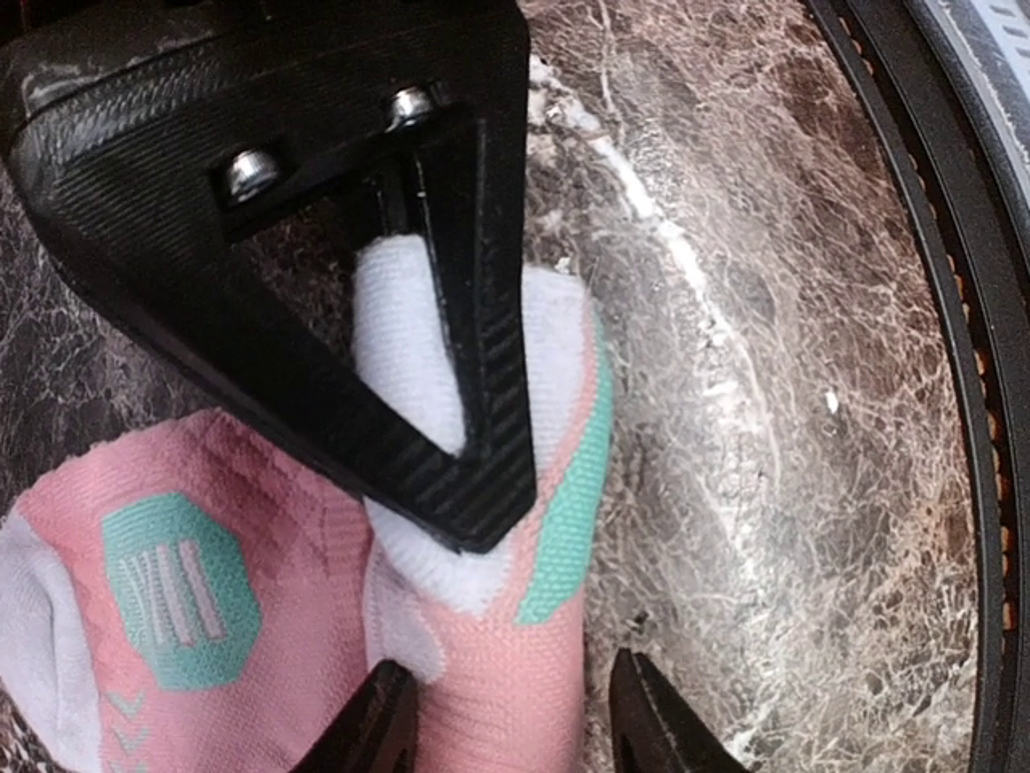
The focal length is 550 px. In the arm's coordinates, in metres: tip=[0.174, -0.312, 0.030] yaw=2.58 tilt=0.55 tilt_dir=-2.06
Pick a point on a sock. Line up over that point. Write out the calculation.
Sock: pixel (485, 627)
Spot straight below the gripper: (515, 682)
Gap right in the image ≈ -0.005 m
Gap up in the image ≈ 0.015 m
Image right, in the arm's axes = (cos(yaw), sin(yaw)) = (cos(2.58), sin(2.58)) = (-0.846, 0.533)
Image up, in the arm's axes = (-sin(yaw), cos(yaw)) = (-0.533, -0.846)
Move = gap right × image right + gap up × image up = -0.005 × (-0.846, 0.533) + 0.015 × (-0.533, -0.846) = (-0.004, -0.015) m
New position = tip + move = (0.174, -0.312) + (-0.004, -0.015) = (0.170, -0.327) m
Length of the move = √((-0.004)² + (-0.015)²) = 0.016 m
Lined up before moving (within 0.02 m)? 0.016 < 0.02, so yes
